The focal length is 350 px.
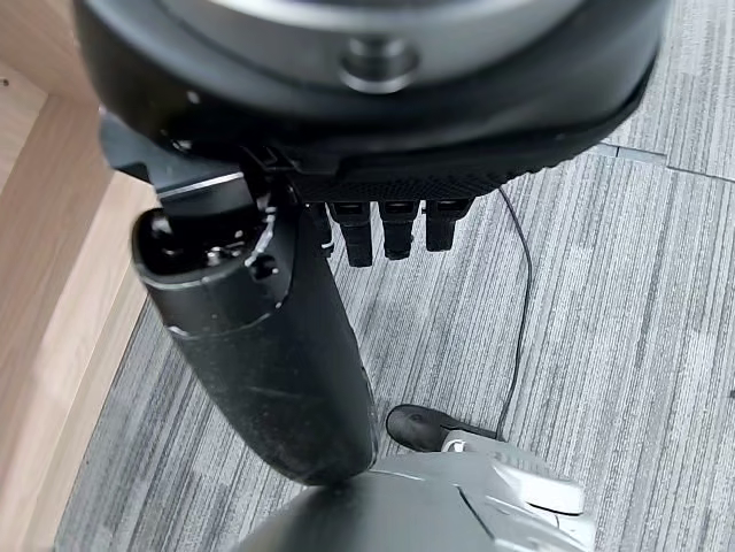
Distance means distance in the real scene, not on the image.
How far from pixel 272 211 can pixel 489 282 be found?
55.7cm

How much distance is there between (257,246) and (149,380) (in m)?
0.58

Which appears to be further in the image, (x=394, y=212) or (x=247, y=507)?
(x=247, y=507)

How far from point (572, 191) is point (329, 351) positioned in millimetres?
646

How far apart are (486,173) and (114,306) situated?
0.55 metres

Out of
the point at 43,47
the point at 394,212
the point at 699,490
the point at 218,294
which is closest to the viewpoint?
the point at 218,294

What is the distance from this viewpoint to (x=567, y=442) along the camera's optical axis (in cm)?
51.7

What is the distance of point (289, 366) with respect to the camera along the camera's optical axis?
2.75 inches

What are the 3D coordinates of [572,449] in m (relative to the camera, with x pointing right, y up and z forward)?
(0.306, -0.238, 0.515)

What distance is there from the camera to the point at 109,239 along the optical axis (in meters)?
0.47

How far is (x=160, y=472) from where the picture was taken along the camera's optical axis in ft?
1.69

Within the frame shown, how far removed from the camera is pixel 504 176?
2.59 inches

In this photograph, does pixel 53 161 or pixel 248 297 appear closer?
pixel 248 297

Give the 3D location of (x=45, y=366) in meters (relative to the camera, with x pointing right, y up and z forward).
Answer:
(-0.429, -0.104, 0.462)

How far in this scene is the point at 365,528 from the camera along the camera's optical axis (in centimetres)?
8.7

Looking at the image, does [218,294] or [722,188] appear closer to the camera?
[218,294]

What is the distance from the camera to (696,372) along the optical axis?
0.52 metres

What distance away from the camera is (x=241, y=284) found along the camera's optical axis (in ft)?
0.19

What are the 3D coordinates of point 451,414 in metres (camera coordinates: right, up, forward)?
(0.134, -0.197, 0.542)

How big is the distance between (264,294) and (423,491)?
10.7 cm

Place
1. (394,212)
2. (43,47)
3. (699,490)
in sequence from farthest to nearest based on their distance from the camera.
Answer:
(699,490) > (43,47) > (394,212)

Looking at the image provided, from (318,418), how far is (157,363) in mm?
550

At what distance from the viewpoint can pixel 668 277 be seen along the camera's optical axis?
545mm
